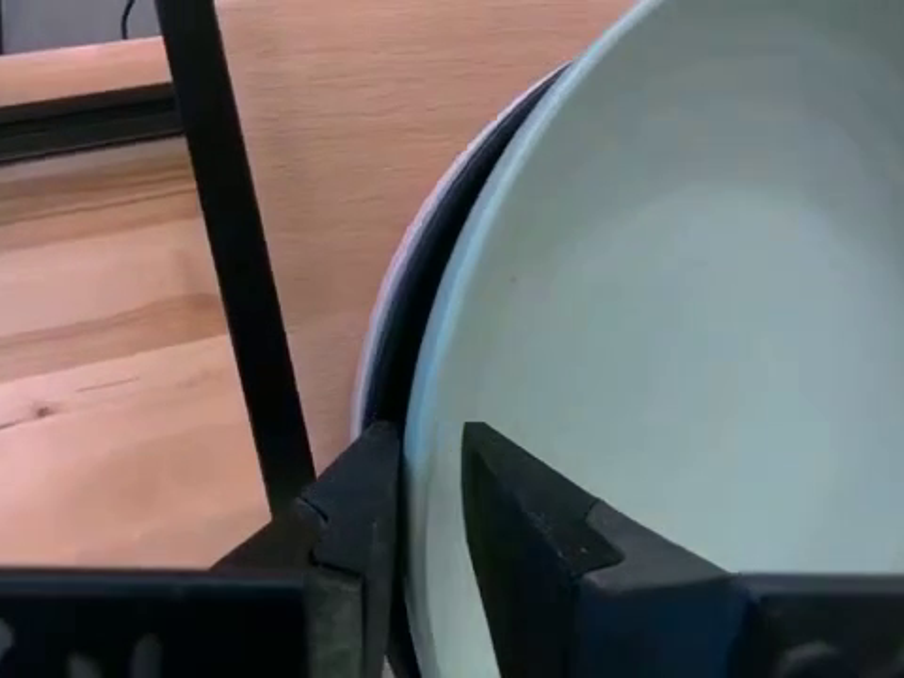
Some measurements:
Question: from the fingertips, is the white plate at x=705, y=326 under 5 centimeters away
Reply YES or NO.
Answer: NO

